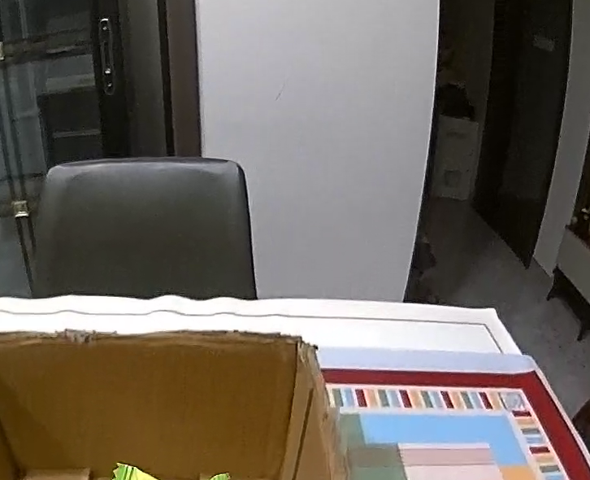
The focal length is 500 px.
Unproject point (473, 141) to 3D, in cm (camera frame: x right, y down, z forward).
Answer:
(123.8, -71.7, 328.1)

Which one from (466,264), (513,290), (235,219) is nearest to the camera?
(235,219)

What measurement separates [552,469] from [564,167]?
7.415ft

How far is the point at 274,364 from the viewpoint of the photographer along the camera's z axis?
1.017 feet

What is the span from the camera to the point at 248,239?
83.7 cm

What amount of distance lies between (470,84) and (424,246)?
1588mm

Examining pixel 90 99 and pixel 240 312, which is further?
pixel 90 99

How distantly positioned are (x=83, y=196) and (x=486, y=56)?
3096mm

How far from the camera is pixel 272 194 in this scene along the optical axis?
1316 mm

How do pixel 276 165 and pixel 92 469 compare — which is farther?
pixel 276 165

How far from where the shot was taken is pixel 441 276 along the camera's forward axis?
93.64 inches

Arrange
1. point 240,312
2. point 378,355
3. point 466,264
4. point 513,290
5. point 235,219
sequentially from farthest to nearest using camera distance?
point 466,264 → point 513,290 → point 235,219 → point 240,312 → point 378,355

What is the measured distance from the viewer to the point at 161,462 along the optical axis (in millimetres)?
340

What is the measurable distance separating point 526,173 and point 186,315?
8.709 feet

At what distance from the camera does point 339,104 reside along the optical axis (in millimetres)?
1230

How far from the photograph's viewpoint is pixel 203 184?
0.83 metres

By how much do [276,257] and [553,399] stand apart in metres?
0.96

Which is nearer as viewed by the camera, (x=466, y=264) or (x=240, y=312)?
(x=240, y=312)

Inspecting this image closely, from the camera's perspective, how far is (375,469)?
397mm

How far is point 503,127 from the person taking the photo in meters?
3.03

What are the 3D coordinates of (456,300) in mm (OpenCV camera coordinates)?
(731, 234, 2175)

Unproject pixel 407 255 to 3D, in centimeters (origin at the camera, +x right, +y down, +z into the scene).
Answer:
(32.1, 3.4, 141.3)

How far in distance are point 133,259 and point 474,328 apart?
1.807 feet
